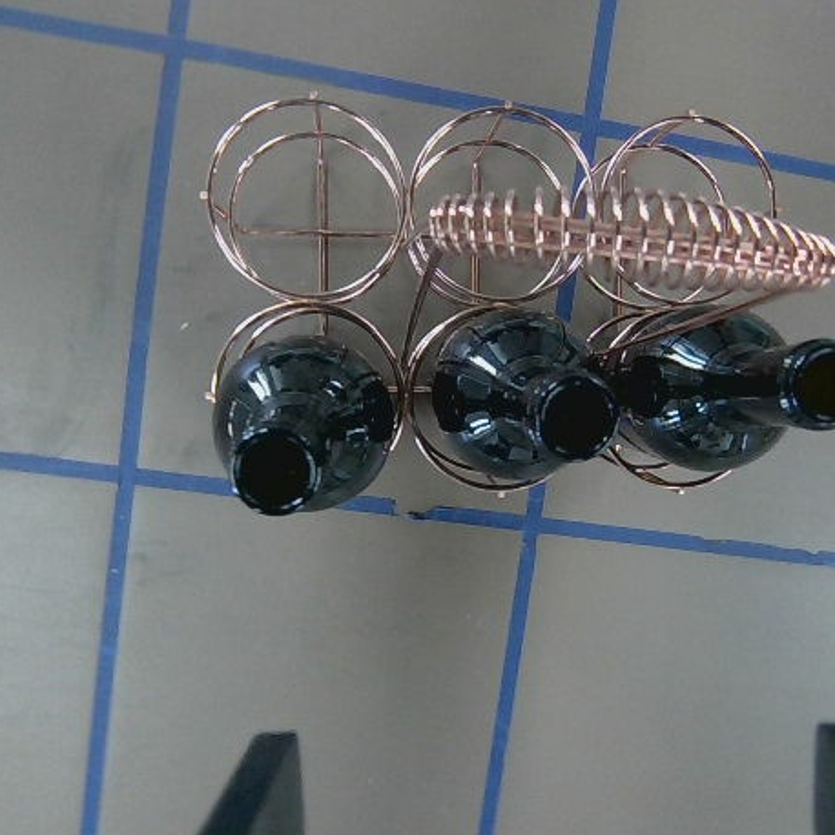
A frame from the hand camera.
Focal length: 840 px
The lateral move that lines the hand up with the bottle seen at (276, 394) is 9 cm to the left.
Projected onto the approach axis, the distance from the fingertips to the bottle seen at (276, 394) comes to 16 cm.
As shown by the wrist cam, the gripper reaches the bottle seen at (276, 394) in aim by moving up.
